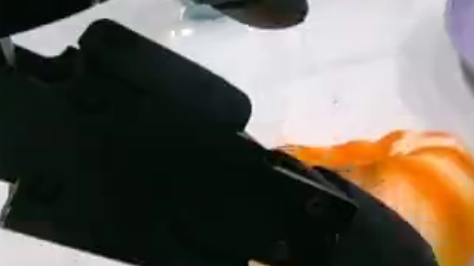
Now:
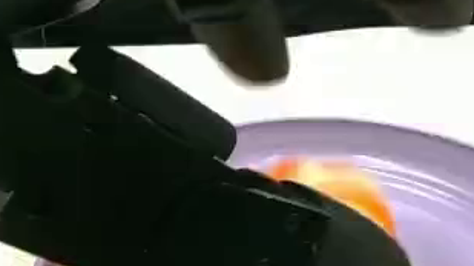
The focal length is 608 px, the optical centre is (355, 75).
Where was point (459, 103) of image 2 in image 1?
out of view
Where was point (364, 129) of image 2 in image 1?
out of view
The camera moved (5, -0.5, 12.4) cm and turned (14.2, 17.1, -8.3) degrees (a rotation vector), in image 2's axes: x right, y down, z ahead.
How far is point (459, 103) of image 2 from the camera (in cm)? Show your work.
Match in image 1: out of view, so can't triangulate
Estimated depth ≈ 40.5 cm
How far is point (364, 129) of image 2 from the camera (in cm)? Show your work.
Match in image 1: out of view, so can't triangulate
Estimated depth ≈ 30.5 cm
